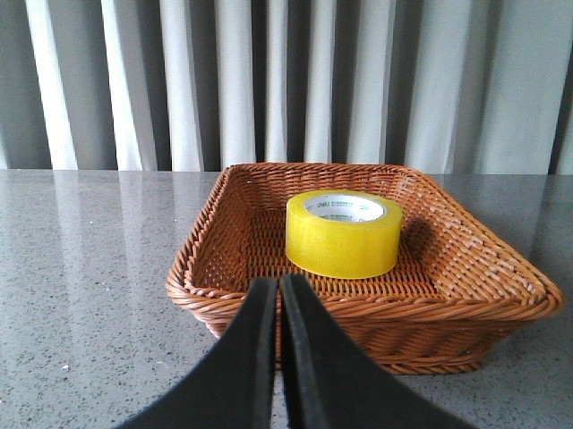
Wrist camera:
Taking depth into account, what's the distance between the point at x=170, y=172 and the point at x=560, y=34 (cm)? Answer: 68.6 centimeters
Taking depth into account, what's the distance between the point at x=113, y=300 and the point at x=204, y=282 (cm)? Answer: 12.1 centimeters
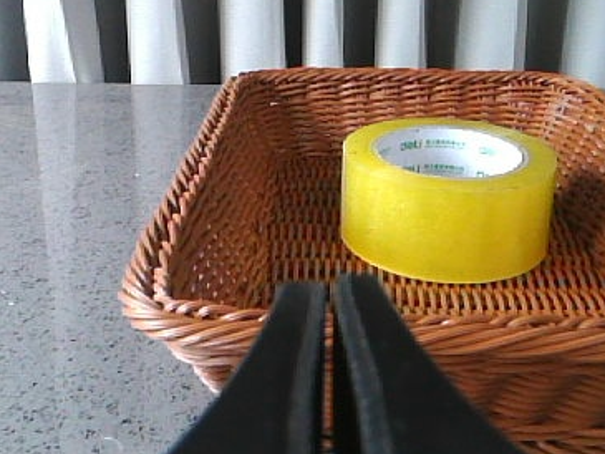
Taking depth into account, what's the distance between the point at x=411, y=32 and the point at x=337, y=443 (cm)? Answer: 68.3 centimeters
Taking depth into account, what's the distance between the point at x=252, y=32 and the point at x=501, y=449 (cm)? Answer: 72.1 centimeters
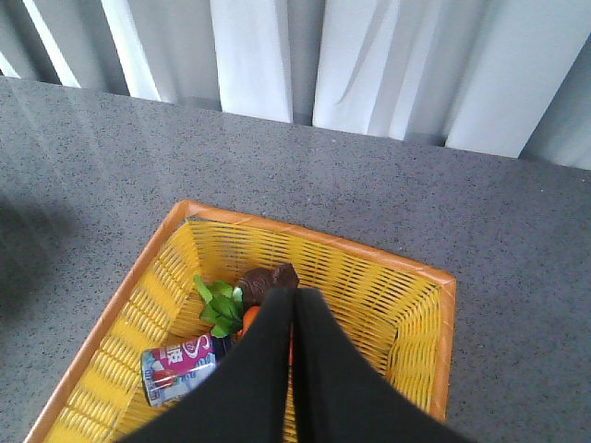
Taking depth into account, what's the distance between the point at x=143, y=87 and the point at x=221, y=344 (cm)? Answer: 40.4 centimeters
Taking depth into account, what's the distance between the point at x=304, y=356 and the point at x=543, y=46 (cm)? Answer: 49.8 centimeters
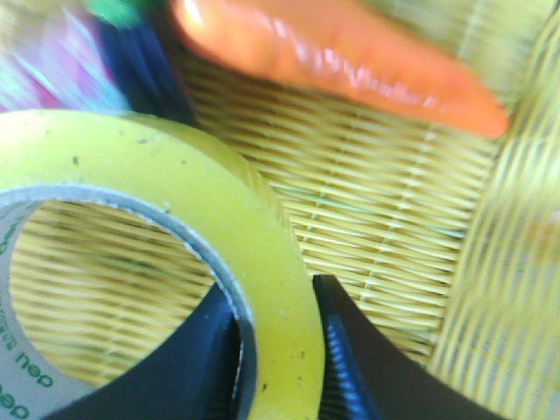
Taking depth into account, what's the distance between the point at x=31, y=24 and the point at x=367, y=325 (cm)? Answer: 15.5 centimeters
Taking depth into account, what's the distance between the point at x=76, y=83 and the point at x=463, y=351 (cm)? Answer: 18.8 centimeters
